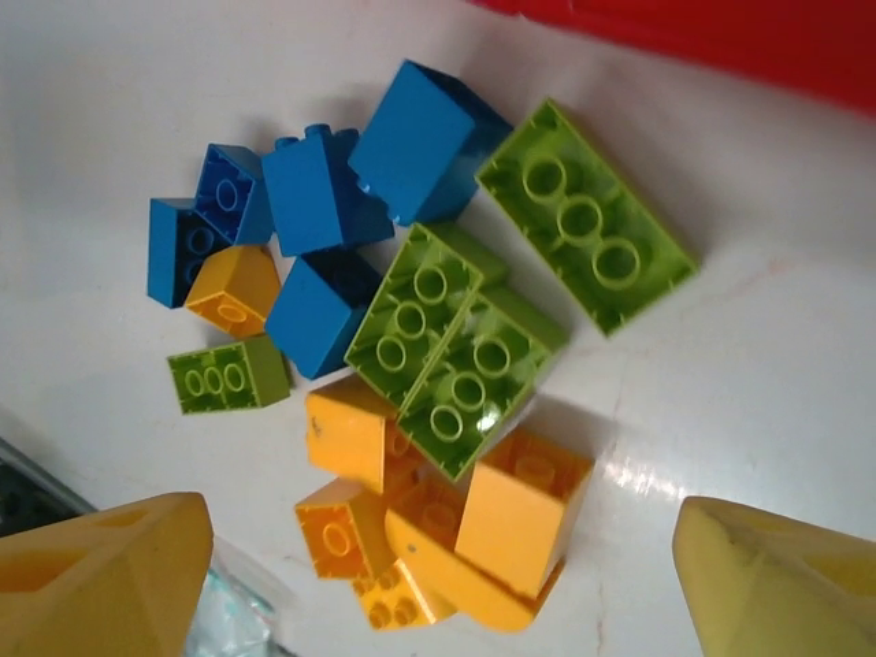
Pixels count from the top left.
Q: A person faces the camera. To push the lime green brick at pixel (570, 204) toward the blue brick at pixel (330, 288), which way should they slide it, their right or left?
A: right
Q: From the camera's view, which side of the blue lego at pixel (320, 211) should I push, left or right, to slide it toward the lime green brick at pixel (570, 204)?
A: left
